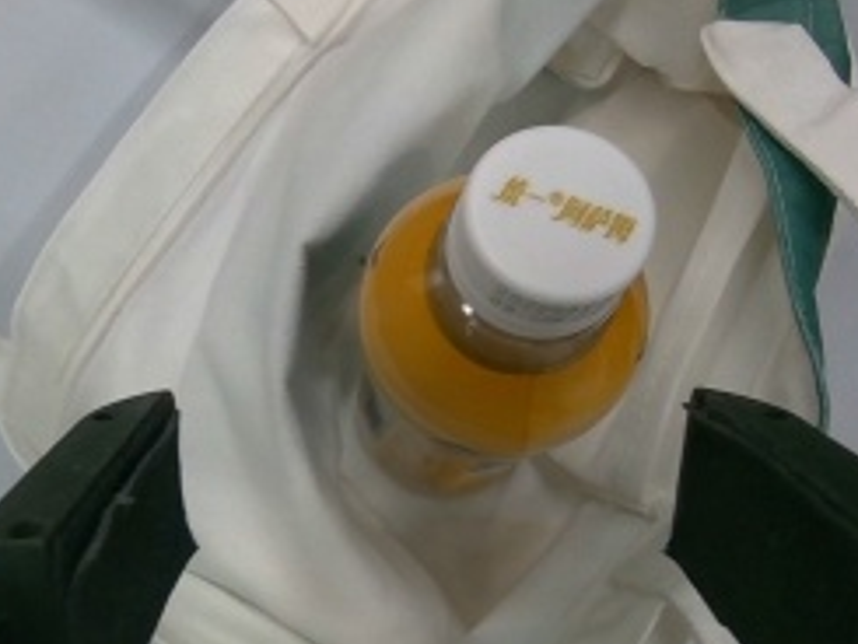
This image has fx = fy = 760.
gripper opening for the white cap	3 cm
